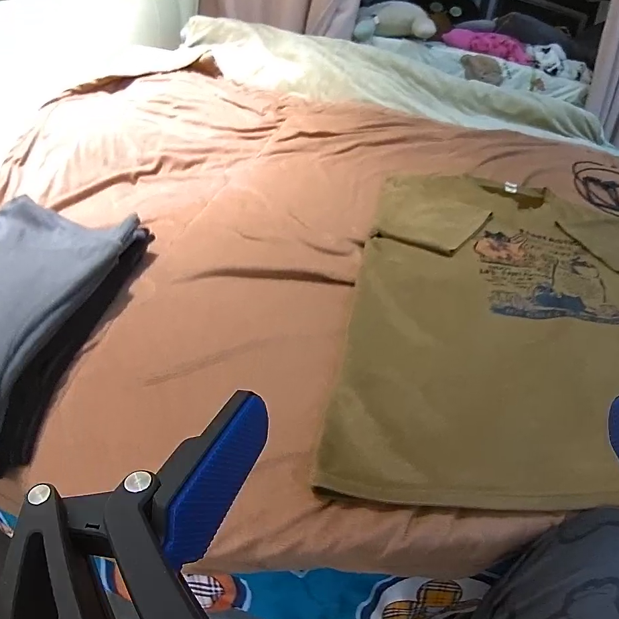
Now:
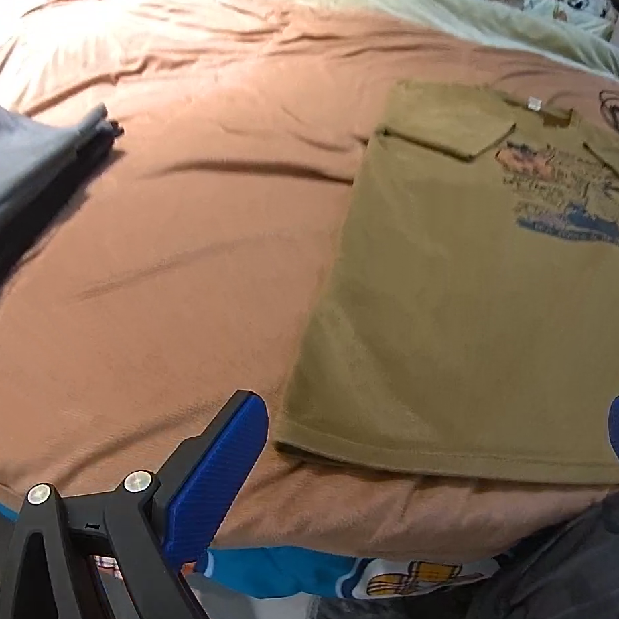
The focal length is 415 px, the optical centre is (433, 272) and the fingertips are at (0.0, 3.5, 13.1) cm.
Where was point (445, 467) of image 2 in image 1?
[434, 500]
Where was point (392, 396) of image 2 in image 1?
[393, 452]
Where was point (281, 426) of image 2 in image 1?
[315, 476]
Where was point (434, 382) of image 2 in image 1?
[424, 441]
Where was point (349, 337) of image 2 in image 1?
[360, 413]
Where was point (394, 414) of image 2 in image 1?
[395, 465]
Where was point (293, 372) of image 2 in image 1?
[320, 440]
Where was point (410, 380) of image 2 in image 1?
[406, 440]
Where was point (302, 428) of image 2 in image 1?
[331, 477]
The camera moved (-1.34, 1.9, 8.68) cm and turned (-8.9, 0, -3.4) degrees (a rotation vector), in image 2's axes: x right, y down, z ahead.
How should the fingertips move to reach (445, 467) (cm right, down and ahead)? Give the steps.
Match in image 1: (434, 500)
Lens distortion: too large to triangulate
Depth ~ 18.9 cm
Right of the camera ~ 0.6 cm
Down from the camera ~ 9.6 cm
From the fingertips = (right, down, depth) - fingertips = (0.6, 9.6, 18.9) - (0.0, 3.5, 13.1) = (0.6, 6.1, 5.8) cm
Between the fingers? no
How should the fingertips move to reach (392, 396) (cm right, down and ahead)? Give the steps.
Match in image 1: (393, 452)
Lens distortion: too large to triangulate
Depth ~ 21.2 cm
Right of the camera ~ -2.2 cm
Down from the camera ~ 6.5 cm
From the fingertips = (right, down, depth) - fingertips = (-2.2, 6.5, 21.2) - (0.0, 3.5, 13.1) = (-2.2, 3.0, 8.1) cm
Between the fingers? no
